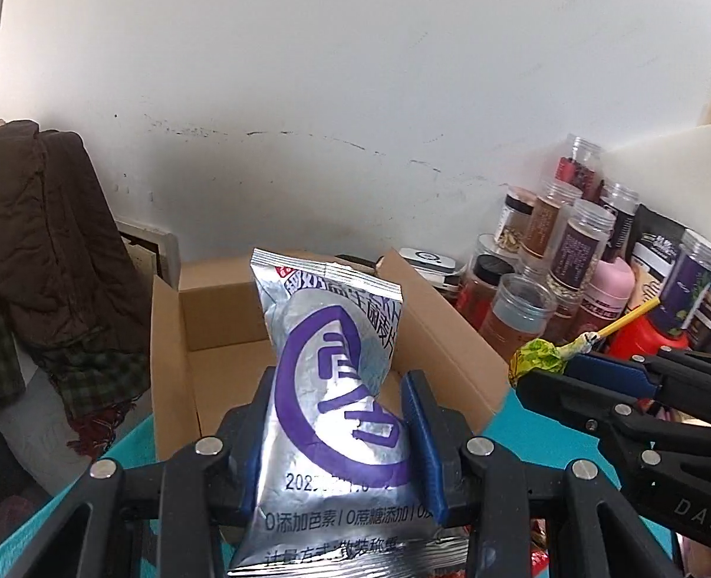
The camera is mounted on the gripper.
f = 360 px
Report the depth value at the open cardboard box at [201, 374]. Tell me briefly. The open cardboard box at [201, 374] sits about 0.363 m away.
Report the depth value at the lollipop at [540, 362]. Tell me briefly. The lollipop at [540, 362] sits about 0.140 m away.
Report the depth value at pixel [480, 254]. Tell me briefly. Pixel [480, 254] sits about 0.530 m away.
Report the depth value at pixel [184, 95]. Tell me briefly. Pixel [184, 95] sits about 0.610 m away.
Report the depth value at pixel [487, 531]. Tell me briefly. Pixel [487, 531] sits about 0.053 m away.
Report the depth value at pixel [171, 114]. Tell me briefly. Pixel [171, 114] sits about 0.640 m away.
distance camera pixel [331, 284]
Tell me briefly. Roughly 0.127 m from the viewpoint.
